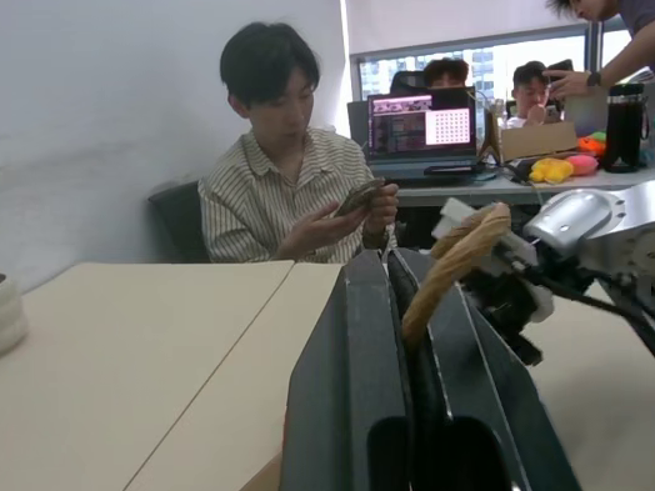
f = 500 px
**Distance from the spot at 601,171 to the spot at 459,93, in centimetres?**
approximately 41.1 cm

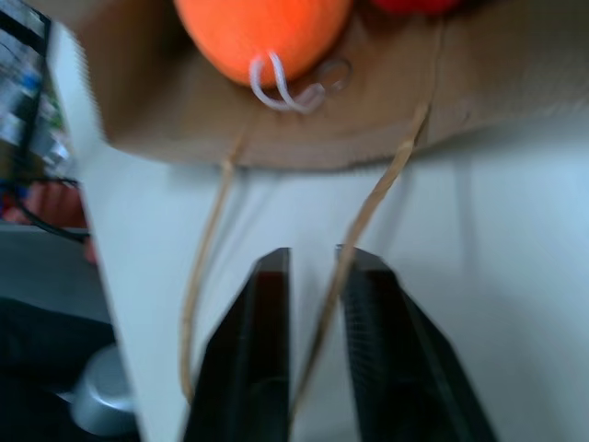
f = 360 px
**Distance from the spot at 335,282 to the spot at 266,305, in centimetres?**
approximately 2.4 cm

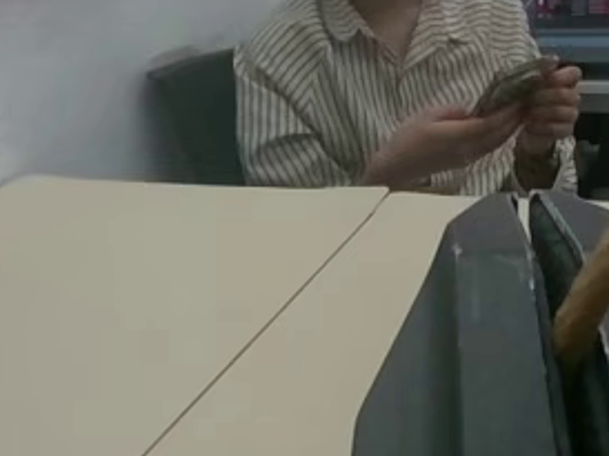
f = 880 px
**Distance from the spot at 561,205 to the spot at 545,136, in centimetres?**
approximately 85.9 cm

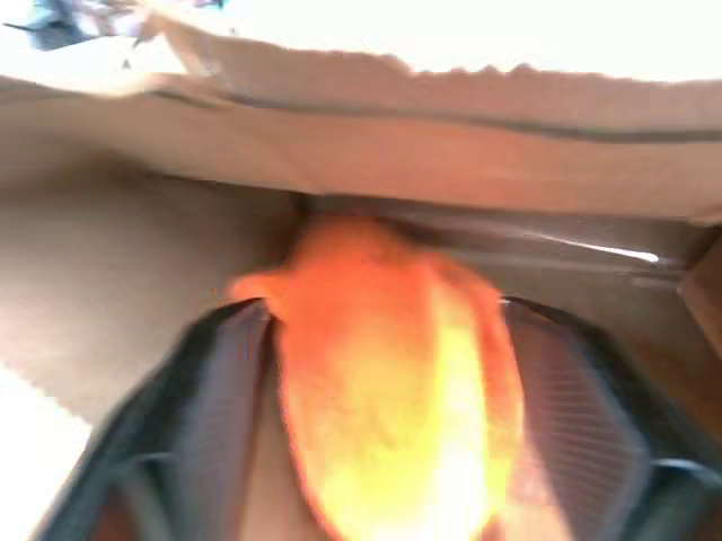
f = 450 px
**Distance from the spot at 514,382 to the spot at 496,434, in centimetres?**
approximately 1.1 cm

